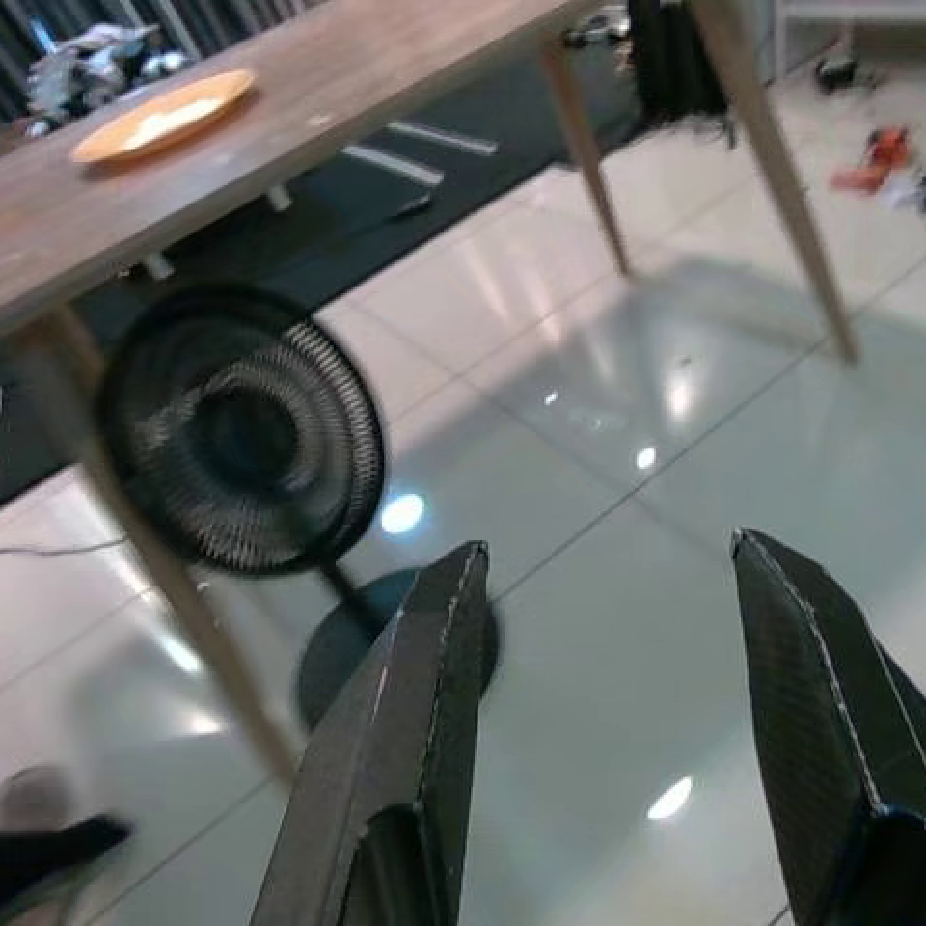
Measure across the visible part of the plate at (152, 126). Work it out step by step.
Real size ≈ 20.7 cm
Edge pixels: (79, 163), (254, 75)
Apparent size = sqrt((254 - 79)^2 + (163 - 75)^2) = 196 px
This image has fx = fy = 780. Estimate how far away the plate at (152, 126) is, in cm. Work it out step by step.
Distance from the camera = focal length * real size / apparent size = 780 * 20.7 / 196 = 82.4 cm
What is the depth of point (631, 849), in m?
0.81
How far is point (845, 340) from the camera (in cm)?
121.6
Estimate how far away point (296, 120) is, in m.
0.69
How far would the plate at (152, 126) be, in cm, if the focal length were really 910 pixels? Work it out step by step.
Distance from the camera = focal length * real size / apparent size = 910 * 20.7 / 196 = 96.1 cm
